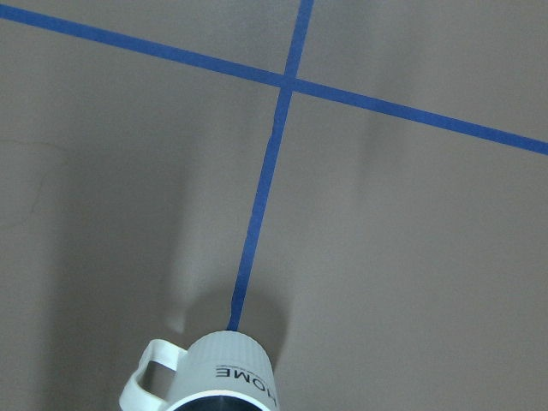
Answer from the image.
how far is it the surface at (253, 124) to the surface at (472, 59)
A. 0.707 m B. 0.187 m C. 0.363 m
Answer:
B.
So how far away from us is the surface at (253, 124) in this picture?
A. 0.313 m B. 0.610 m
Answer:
A.
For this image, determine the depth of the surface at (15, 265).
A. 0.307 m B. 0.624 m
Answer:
A.
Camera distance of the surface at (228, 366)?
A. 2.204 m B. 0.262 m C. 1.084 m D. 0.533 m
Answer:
B.
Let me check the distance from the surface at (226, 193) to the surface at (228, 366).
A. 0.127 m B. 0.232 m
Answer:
A.
